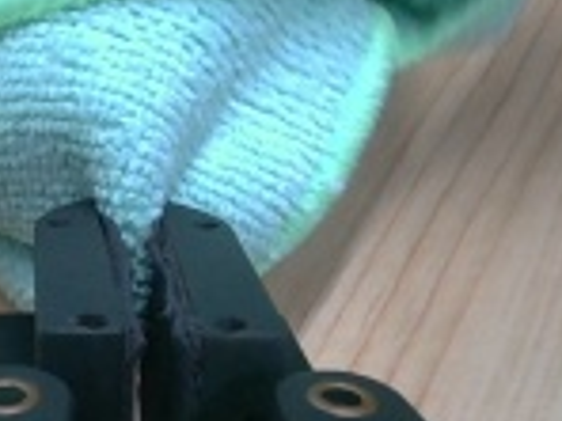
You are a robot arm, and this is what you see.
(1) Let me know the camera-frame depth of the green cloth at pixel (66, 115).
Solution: approximately 93 mm
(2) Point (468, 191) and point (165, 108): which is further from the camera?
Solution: point (468, 191)
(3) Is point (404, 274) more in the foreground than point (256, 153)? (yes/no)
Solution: no
